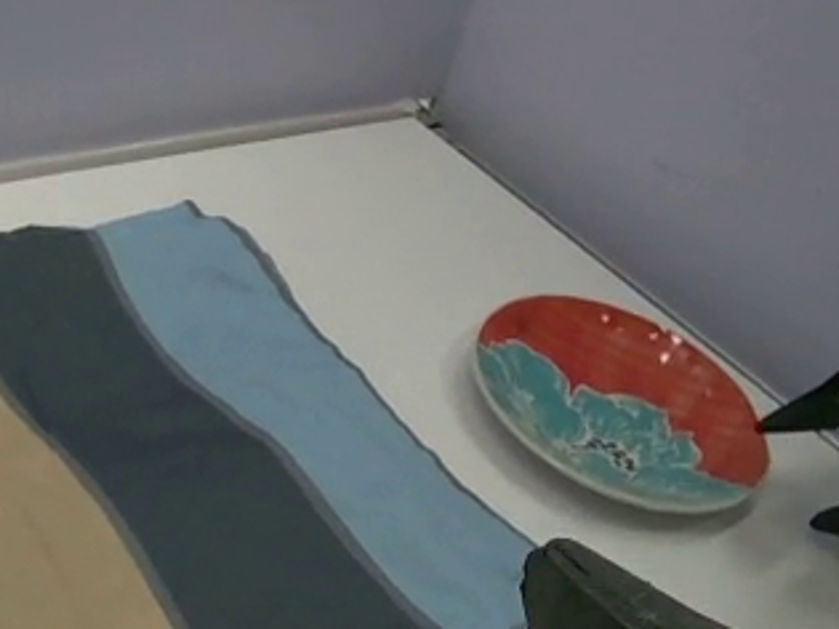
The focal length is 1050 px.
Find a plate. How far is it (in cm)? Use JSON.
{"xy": [605, 393], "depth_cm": 74.1}
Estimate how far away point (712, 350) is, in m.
0.876
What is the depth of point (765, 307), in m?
0.864
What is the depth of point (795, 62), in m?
0.792
